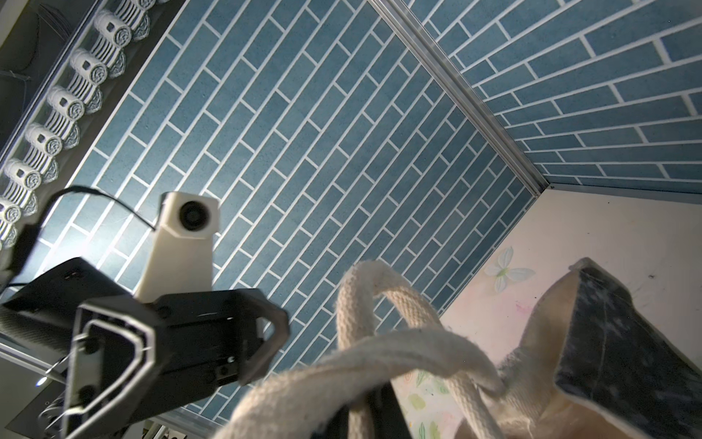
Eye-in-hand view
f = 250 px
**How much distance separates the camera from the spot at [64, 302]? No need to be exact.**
Approximately 17cm.

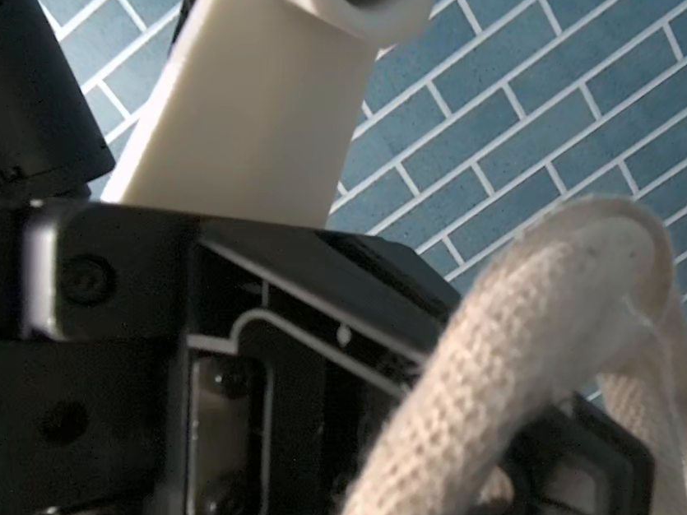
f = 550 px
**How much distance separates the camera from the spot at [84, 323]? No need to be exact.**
Approximately 9cm.

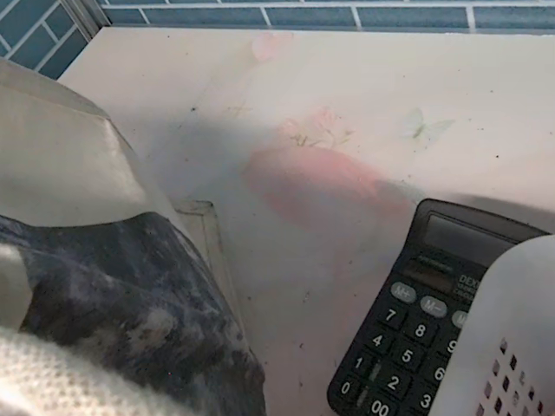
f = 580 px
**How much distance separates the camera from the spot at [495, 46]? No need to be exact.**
Approximately 52cm.

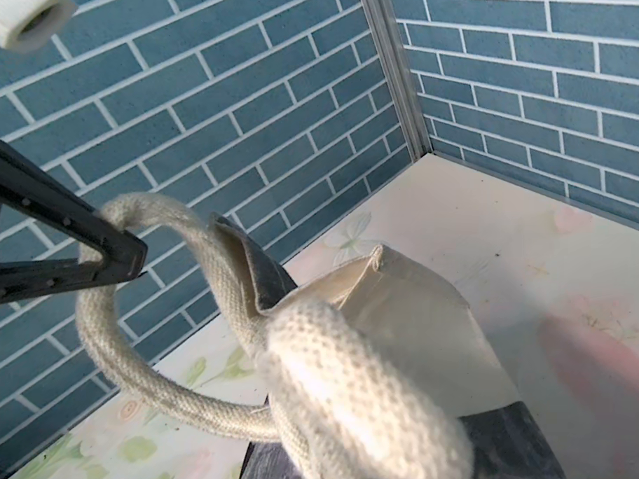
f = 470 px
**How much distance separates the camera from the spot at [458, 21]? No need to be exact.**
Approximately 62cm.

